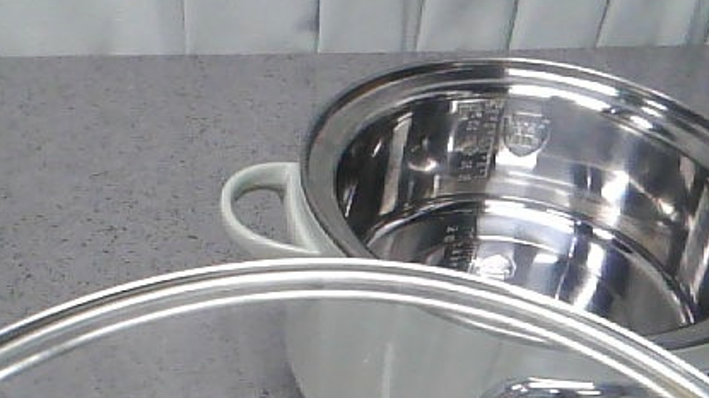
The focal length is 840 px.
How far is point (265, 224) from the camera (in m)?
0.565
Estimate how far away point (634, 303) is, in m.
0.466
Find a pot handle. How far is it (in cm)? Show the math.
Position in the image: (279, 176)
Endpoints: (227, 231), (305, 204)
Apparent size = sqrt((305 - 227)^2 + (231 - 204)^2) = 83 px
Real size: about 3.6 cm
Depth = focal length * real size / apparent size = 840 * 3.6 / 83 = 36.4 cm
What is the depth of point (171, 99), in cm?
67.5
